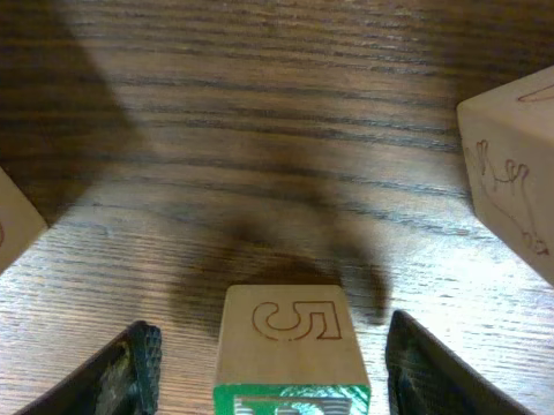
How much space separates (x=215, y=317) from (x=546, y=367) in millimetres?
100

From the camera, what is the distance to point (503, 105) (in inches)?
2.83

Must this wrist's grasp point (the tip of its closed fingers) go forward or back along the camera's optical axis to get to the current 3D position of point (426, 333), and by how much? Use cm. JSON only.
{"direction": "back", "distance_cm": 1.8}

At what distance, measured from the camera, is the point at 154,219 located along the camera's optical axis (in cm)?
9.2

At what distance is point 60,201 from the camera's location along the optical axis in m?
0.09

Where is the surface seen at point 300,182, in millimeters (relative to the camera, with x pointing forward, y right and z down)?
(89, 5, -6)

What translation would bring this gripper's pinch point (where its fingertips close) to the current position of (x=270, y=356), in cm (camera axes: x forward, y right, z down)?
(-2.1, 0.4, -0.5)

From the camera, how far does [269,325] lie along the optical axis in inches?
3.21

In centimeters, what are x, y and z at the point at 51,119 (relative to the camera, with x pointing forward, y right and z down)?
(8.1, -5.0, -2.0)

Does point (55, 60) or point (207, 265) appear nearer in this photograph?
point (55, 60)

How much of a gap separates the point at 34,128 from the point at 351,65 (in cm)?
7.1

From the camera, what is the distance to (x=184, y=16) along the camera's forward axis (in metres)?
0.07

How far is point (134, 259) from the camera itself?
0.10 metres

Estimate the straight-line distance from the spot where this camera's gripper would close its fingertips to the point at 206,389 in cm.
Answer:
3.5

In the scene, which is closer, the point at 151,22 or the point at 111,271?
the point at 151,22

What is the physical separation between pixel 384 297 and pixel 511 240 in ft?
0.12

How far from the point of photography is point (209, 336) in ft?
0.35

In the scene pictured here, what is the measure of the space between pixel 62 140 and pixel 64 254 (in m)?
0.03

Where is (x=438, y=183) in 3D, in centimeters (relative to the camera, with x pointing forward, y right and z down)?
(9.0, 3.8, -0.6)

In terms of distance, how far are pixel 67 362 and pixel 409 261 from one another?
104 mm

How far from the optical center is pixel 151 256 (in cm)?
9.6

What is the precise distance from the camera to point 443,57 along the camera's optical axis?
79 millimetres

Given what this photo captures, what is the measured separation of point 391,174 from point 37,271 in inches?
3.73

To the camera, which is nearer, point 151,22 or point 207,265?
point 151,22

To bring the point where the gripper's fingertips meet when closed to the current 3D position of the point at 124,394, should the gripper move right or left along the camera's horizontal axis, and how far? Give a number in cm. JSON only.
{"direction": "left", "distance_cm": 2.0}
